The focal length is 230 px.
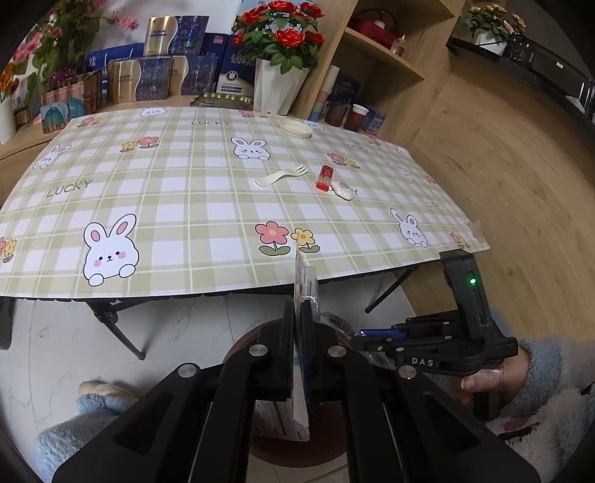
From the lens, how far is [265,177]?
0.35 meters

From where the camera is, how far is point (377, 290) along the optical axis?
3.126 ft

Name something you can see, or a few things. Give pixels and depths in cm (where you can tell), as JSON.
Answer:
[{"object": "round lid", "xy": [296, 128], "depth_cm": 56.0}, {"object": "white crumpled wad", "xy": [344, 190], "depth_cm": 38.2}, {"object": "red packet", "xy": [324, 178], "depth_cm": 39.9}, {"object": "checked tablecloth", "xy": [186, 208], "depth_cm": 26.2}, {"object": "cream fork", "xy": [277, 175], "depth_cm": 36.8}, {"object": "bin", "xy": [242, 344]}]

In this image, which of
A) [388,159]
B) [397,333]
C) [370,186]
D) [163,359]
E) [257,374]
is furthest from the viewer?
[388,159]

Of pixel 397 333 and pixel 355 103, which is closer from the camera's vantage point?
pixel 397 333

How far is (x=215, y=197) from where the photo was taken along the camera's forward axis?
29.0 centimetres

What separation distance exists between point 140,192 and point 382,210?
1.341 feet

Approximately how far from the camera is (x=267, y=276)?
0.782 ft

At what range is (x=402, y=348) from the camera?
0.18 metres

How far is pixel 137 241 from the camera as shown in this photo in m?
0.21

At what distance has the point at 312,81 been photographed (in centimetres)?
60.0

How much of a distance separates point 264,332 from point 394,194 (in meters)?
0.49

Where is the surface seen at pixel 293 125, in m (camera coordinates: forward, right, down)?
(0.563, -0.005, -0.331)

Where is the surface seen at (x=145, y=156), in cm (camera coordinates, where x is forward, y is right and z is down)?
(30.4, -25.3, -15.2)

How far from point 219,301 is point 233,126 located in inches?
20.85

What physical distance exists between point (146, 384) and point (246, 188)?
1.965 ft

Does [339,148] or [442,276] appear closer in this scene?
[339,148]

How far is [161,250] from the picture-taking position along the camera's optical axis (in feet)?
0.70
